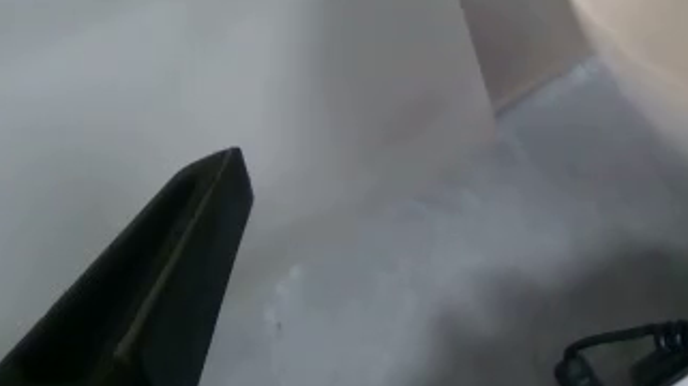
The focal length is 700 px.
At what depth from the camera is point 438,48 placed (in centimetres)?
40.1

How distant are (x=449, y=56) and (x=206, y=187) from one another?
0.298m

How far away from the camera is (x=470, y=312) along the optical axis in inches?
25.60

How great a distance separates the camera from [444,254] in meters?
0.668

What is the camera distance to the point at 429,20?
14.36 inches

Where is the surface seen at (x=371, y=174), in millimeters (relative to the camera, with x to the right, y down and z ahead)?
(23, -14, 523)

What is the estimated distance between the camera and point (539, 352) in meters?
0.626

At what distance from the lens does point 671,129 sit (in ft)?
2.065

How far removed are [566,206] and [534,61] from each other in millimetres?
161

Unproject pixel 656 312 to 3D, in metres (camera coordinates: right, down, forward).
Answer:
(0.287, 0.109, 0.605)

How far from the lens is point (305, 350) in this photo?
69.0cm

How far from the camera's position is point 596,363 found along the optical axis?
1.537 feet

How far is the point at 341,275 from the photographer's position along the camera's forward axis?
69.5cm

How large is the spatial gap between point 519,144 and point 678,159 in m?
0.151

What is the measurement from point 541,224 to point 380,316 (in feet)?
0.582

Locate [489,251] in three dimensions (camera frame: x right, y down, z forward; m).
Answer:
(0.140, 0.056, 0.656)
